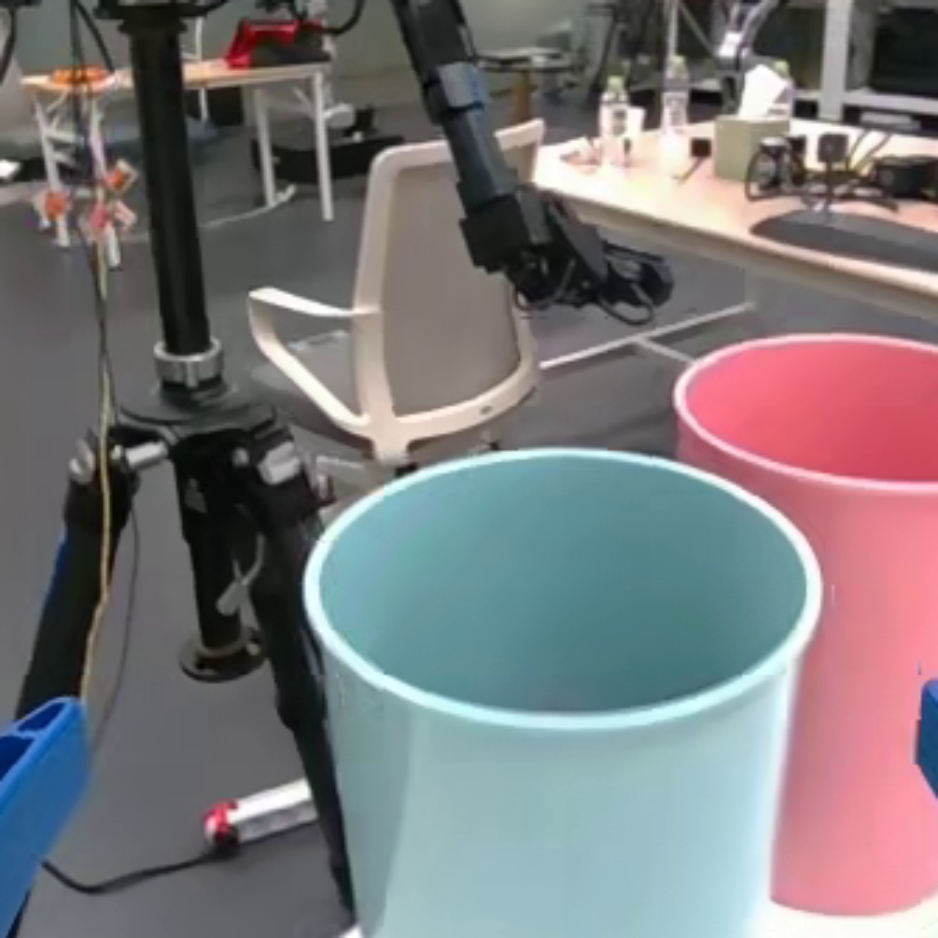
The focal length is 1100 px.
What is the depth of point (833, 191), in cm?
216.8
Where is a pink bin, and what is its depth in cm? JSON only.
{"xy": [897, 631], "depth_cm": 42.3}
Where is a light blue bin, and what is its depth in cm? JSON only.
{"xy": [561, 827], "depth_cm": 29.8}
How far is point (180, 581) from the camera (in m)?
2.423
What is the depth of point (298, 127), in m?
5.935
